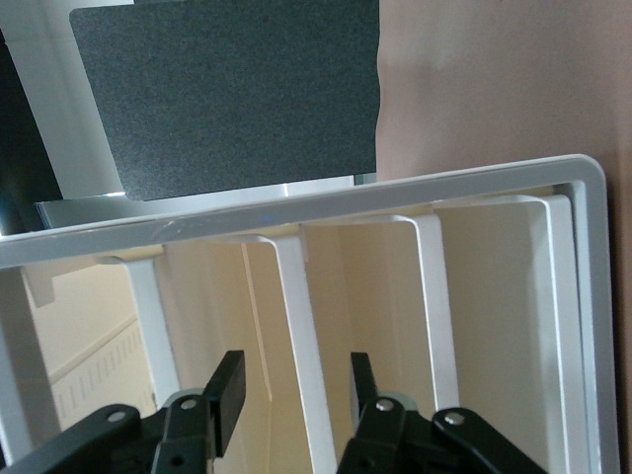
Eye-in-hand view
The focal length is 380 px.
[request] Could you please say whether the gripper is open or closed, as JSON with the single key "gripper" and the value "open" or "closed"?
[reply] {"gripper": "open"}
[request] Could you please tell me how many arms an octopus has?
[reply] An octopus has eight arms.
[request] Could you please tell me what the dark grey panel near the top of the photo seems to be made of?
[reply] It seems to be covered in a felt-like fabric.
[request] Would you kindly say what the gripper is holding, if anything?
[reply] The gripper doesn't appear to be holding anything.
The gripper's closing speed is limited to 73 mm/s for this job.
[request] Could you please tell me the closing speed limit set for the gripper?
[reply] The closing speed limit is 73 mm/s.
[request] Which one is more distant from the lens: the surface at (231, 356) or the white divider located at (301, 336)? Format: JSON
[reply] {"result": "white divider located at (301, 336)"}
